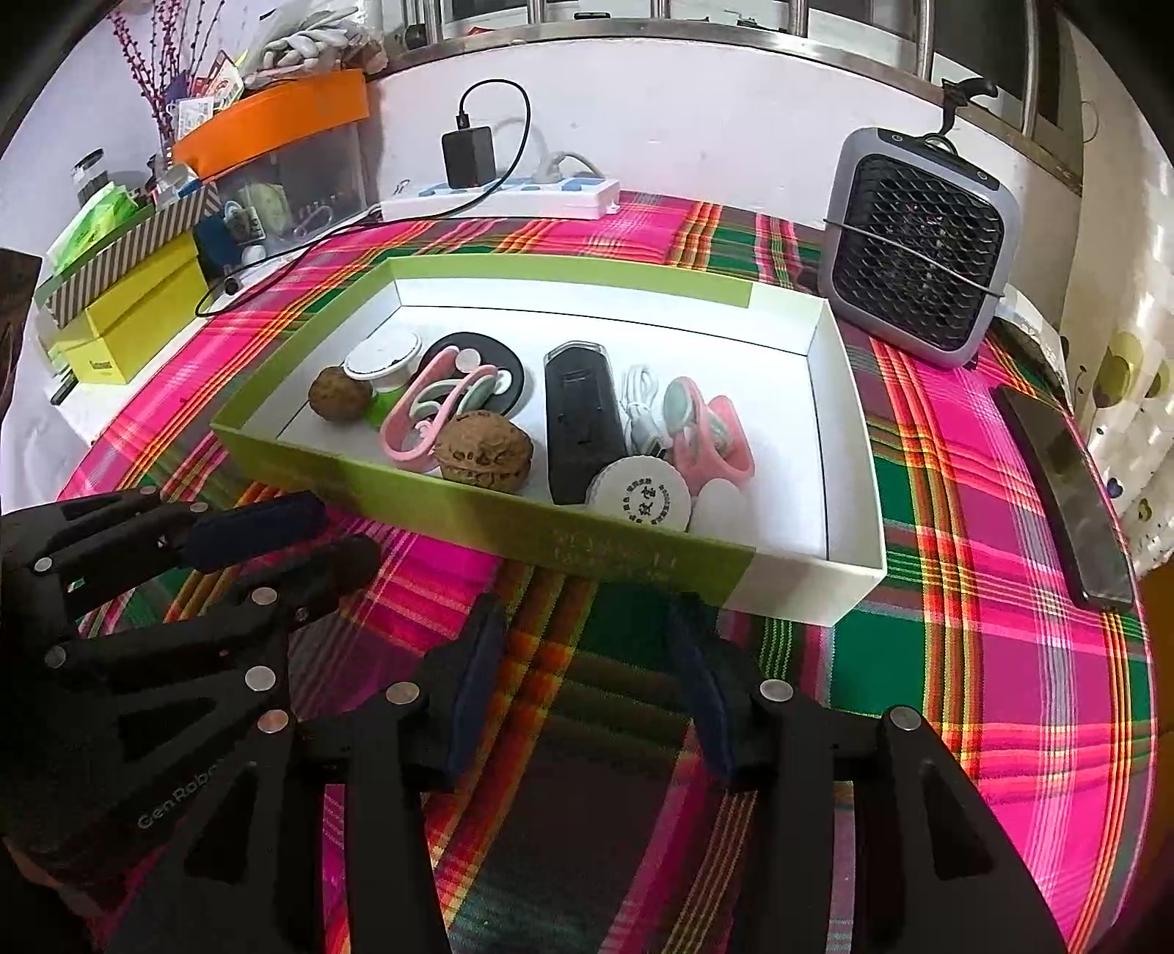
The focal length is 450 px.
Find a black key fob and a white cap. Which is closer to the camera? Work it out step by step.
Black key fob: at (585, 432), depth ≈ 14.5 cm
White cap: at (646, 492), depth ≈ 11.9 cm
Compare the depths: 11.9 < 14.5
Closer: white cap
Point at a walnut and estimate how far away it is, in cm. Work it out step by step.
Pixel: (486, 452)
Edges: (436, 438), (531, 459)
Span in pixels = √((531 - 436)² + (459 - 438)²) = 97 px
Physical span ≈ 3.2 cm
Depth = focal length · physical span / span in pixels = 450 · 3.2 / 97 = 14.8 cm
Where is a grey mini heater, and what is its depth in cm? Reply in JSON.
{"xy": [923, 230], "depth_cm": 16.3}
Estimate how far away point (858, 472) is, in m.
0.12
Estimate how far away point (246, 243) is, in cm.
38.3
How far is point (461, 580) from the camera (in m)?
0.14
